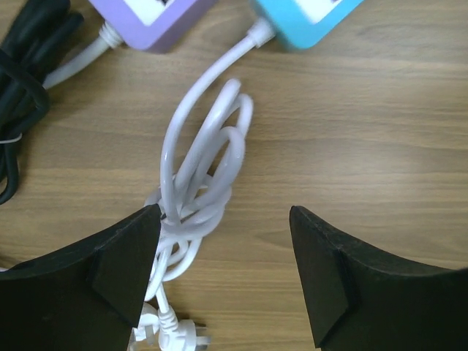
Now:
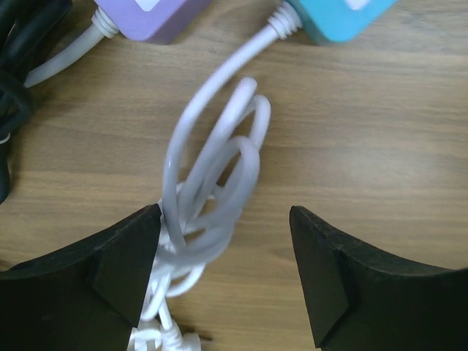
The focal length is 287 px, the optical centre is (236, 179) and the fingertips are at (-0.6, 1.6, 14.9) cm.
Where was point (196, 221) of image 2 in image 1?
[192, 204]
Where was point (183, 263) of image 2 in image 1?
[178, 248]
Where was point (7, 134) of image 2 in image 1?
[19, 134]
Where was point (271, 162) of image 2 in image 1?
[254, 154]
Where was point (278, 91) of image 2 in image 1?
[258, 91]
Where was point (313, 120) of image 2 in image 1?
[288, 116]
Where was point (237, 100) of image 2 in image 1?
[224, 98]
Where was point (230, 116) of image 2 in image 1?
[219, 112]
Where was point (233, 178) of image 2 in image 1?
[222, 166]
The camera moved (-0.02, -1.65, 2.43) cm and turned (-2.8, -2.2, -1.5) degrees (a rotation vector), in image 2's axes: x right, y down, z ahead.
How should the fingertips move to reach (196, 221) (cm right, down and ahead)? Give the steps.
In image 1: (192, 204)
Lens distortion: small
Without the rotation = (192, 204) rotated by (2.8, 2.2, 1.5) degrees = (203, 189)
Disparity in y = 189 - 221 = -32 px
Pixels from centre = 189 - 179 = 10 px
Depth = (focal length * move down - pixels from centre * move ahead) / disparity = (287 * (-1.65) - 10 * 2.43) / (-32) = (-473.55 - 24.3) / (-32) = -497.85 / (-32) = 15.6 cm
Right of the camera = (x - centre x) * depth / focal length = (196 - 236) * 15.6 / 287 = -2.2 cm
Down from the camera = (y - centre y) * depth / focal length = (221 - 179) * 15.6 / 287 = 2.3 cm
From the fingertips = (right, down, depth) - fingertips = (-2.2, 2.3, 15.6) - (-0.6, 1.6, 14.9) = (-1.6, 0.7, 0.7) cm
If I closed now, would that point be between the fingertips? yes
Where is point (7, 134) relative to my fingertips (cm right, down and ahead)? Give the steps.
In image 1: (19, 134)
Lens distortion: small
Without the rotation = (19, 134) rotated by (2.8, 2.2, 1.5) degrees = (35, 116)
Disparity in x = 35 - 7 = 28 px
Pixels from centre = 35 - 236 = -201 px
Depth = (focal length * move right - pixels from centre * move ahead) / disparity = (287 * (-0.02) - (-201) * 2.43) / 28 = (-5.74 - (-488.43)) / 28 = 482.69 / 28 = 17.2 cm
Right of the camera: about -13.9 cm
Down from the camera: about -2.8 cm
From the fingertips = (right, down, depth) - fingertips = (-13.9, -2.8, 17.2) - (-0.6, 1.6, 14.9) = (-13.3, -4.4, 2.3) cm
If I closed now, would that point be between the fingertips? no
